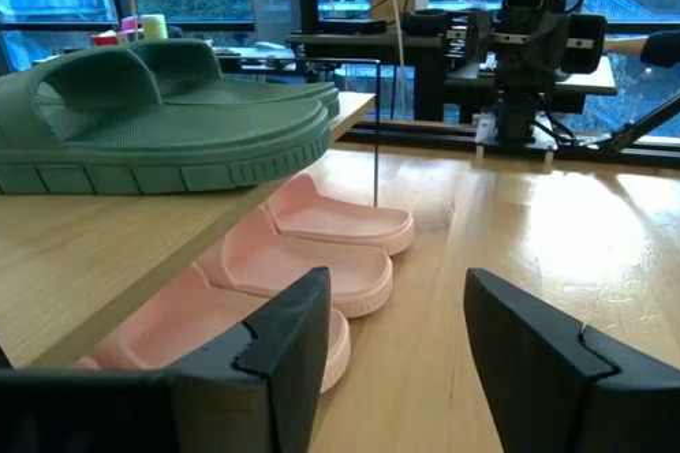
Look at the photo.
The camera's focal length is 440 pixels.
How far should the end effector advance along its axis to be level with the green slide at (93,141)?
0.118 m

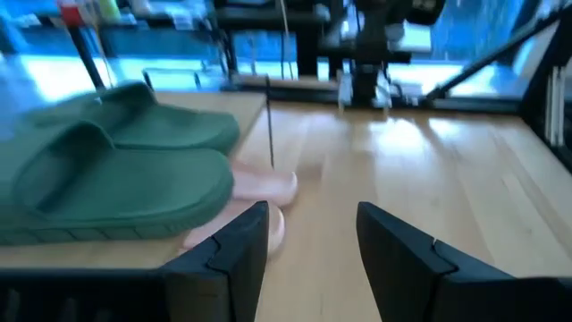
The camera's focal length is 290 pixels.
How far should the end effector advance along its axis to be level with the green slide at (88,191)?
0.108 m

